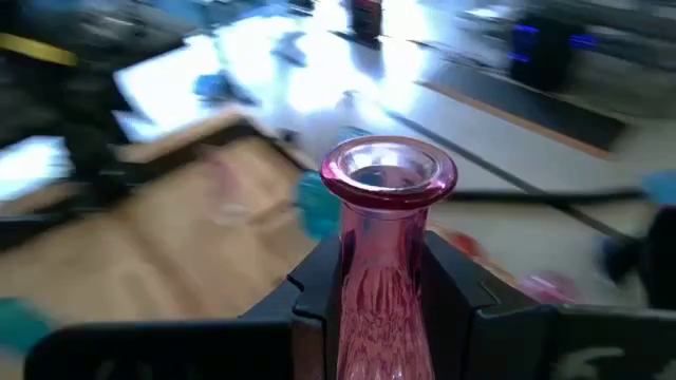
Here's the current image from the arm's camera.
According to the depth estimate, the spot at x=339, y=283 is 0.3 feet from the camera.
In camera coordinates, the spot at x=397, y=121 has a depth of 8.1 feet.
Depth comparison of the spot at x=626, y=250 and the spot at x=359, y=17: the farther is the spot at x=359, y=17.
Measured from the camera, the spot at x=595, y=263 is 5.1 feet away.
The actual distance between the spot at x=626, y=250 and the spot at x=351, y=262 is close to 5.6 feet.
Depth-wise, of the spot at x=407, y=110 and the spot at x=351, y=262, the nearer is the spot at x=351, y=262.
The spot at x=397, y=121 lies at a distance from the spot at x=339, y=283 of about 8.1 feet.
